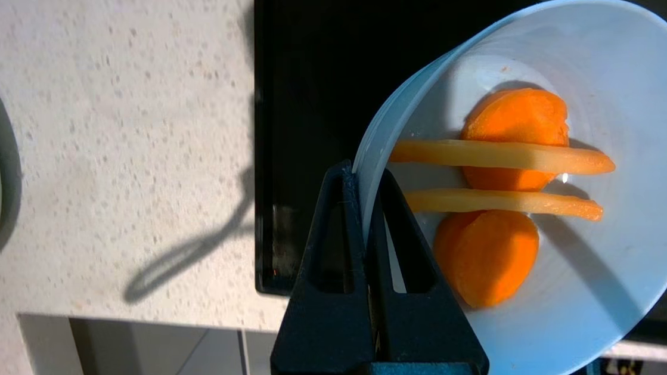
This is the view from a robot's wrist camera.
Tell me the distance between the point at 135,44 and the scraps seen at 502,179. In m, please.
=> The Euclidean distance from the point at 135,44 to the scraps seen at 502,179 measures 0.19m.
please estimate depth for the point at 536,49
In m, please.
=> Seen from the camera, the point at 536,49 lies at a depth of 0.14m.
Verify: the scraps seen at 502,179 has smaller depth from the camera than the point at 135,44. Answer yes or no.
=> yes
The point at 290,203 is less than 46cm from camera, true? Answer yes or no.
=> yes
